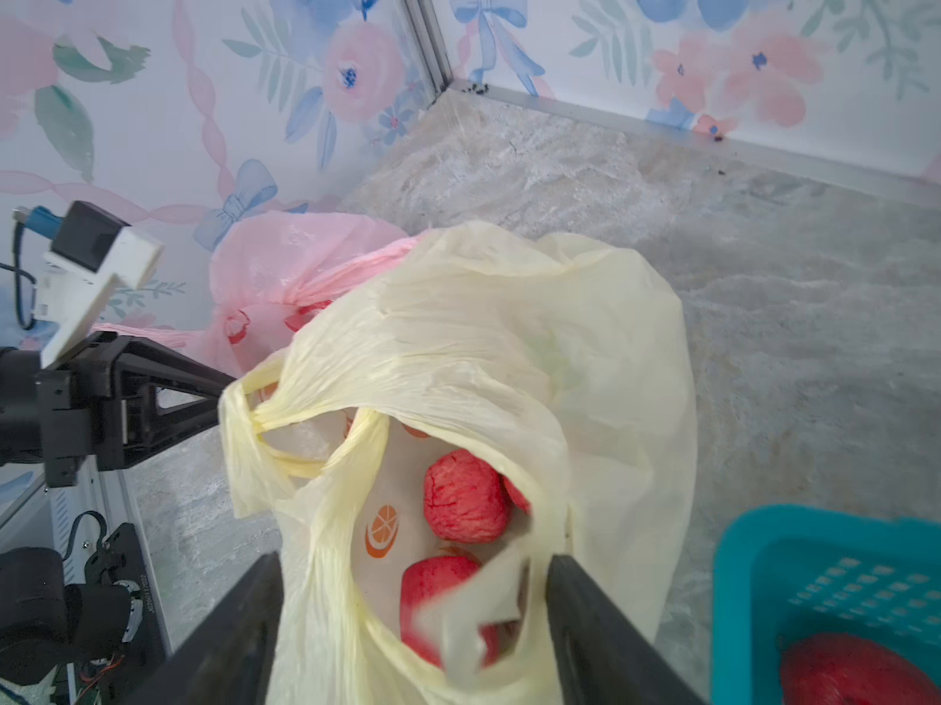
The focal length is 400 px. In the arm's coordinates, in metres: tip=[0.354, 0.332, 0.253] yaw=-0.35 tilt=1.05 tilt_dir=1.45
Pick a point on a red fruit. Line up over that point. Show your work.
Red fruit: pixel (838, 669)
Where the gripper would land: (550, 598)
Error right in the picture ≈ 0.136 m
Error up in the picture ≈ -0.029 m
Picture right, in the arm's axes = (cos(yaw), sin(yaw)) = (cos(-0.35), sin(-0.35)) = (0.939, -0.343)
Picture up, in the arm's axes = (-sin(yaw), cos(yaw)) = (0.343, 0.939)
Move = error right × picture right + error up × picture up = 0.136 × (0.939, -0.343) + (-0.029) × (0.343, 0.939) = (0.118, -0.074) m
Goal = tip + move = (0.354, 0.332) + (0.118, -0.074) = (0.472, 0.258) m
Length of the move = √(0.118² + (-0.074)²) = 0.139 m
Already lined up (within 0.02 m)? 0.139 ≥ 0.02, so no
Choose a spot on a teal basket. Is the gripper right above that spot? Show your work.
Teal basket: pixel (791, 583)
Where the gripper would land: (550, 598)
Error right in the picture ≈ 0.133 m
Error up in the picture ≈ 0.005 m
Picture right, in the arm's axes = (cos(yaw), sin(yaw)) = (cos(-0.35), sin(-0.35)) = (0.939, -0.343)
Picture up, in the arm's axes = (-sin(yaw), cos(yaw)) = (0.343, 0.939)
Move = error right × picture right + error up × picture up = 0.133 × (0.939, -0.343) + 0.005 × (0.343, 0.939) = (0.127, -0.041) m
Goal = tip + move = (0.354, 0.332) + (0.127, -0.041) = (0.481, 0.291) m
Length of the move = √(0.127² + (-0.041)²) = 0.133 m
Lined up (within 0.02 m)? 0.133 ≥ 0.02, so no
